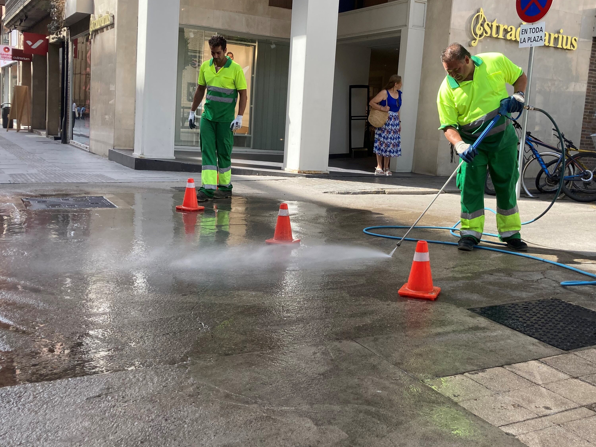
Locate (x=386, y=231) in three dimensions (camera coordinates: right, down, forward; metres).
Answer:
(0.97, 0.09, 7.28)

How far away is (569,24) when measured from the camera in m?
14.6

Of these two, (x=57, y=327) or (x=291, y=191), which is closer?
(x=57, y=327)

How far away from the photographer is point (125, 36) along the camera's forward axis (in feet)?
48.4

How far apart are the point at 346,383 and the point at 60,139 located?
21.2 m

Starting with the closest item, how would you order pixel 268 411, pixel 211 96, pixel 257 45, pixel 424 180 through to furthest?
pixel 268 411 → pixel 211 96 → pixel 424 180 → pixel 257 45

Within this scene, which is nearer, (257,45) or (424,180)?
(424,180)

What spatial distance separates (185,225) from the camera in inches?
280

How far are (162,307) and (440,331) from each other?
5.67 feet

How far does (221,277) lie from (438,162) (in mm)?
9473

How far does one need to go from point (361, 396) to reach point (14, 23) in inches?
1250

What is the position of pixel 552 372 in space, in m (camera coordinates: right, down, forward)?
(1.32, 0.77, 3.40)

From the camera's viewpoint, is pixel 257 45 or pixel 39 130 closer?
pixel 257 45

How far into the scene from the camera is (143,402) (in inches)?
114

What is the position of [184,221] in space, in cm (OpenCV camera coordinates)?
(-124, -3, 739)

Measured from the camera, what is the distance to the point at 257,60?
54.5 feet

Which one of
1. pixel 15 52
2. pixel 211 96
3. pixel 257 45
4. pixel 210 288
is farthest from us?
pixel 15 52

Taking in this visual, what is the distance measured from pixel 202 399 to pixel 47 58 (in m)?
24.4

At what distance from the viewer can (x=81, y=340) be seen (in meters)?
3.64

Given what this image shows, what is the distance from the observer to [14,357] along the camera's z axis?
3.38 meters

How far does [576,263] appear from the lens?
6.07m

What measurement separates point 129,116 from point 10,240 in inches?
372

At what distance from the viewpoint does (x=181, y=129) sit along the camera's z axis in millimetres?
16235
